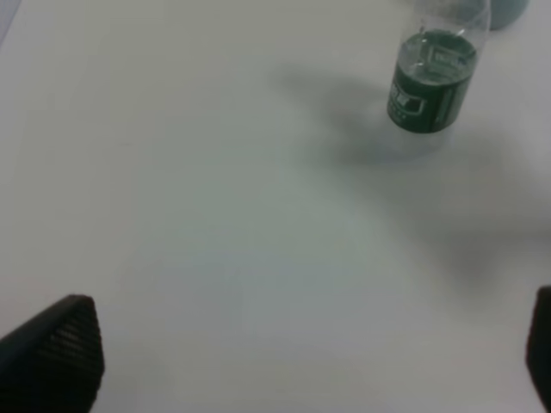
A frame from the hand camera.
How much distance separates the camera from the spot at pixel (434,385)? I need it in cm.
29.2 cm
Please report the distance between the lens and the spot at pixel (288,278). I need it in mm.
336 mm
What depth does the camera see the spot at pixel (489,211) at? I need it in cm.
36.6 cm
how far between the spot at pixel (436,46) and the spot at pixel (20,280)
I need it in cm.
31.2 cm
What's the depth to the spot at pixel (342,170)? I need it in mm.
393 mm
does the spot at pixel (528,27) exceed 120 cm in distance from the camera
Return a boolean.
false
